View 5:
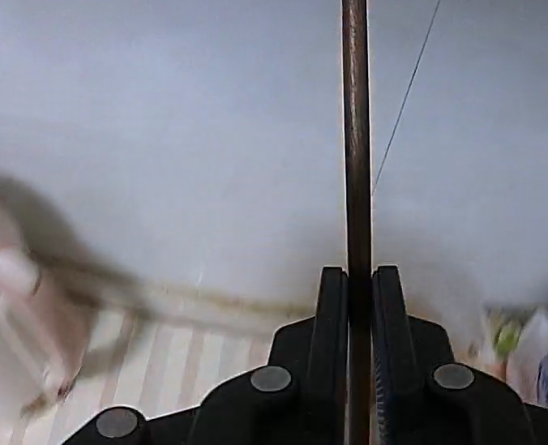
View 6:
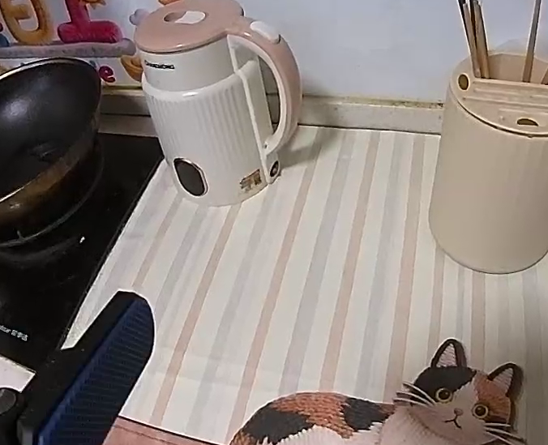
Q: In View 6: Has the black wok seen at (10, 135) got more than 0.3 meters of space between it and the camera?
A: yes
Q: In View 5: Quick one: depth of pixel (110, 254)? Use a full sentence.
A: The camera is separated from pixel (110, 254) by 0.494 meters.
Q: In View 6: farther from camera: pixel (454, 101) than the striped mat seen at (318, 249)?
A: no
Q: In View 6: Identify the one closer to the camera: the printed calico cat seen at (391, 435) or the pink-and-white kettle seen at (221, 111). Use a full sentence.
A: Of the two, the printed calico cat seen at (391, 435) and the pink-and-white kettle seen at (221, 111), the one nearest the camera is the printed calico cat.
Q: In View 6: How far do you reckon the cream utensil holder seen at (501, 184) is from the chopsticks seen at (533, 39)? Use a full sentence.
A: The cream utensil holder seen at (501, 184) and the chopsticks seen at (533, 39) sit about 0.167 meters from each other.
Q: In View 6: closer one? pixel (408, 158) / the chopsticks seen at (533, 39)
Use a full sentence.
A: Comparing how far pixel (408, 158) and the chopsticks seen at (533, 39) are from the camera, the nearer is the chopsticks seen at (533, 39).
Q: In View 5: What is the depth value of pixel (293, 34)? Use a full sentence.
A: The range from the camera to pixel (293, 34) is 0.291 meters.
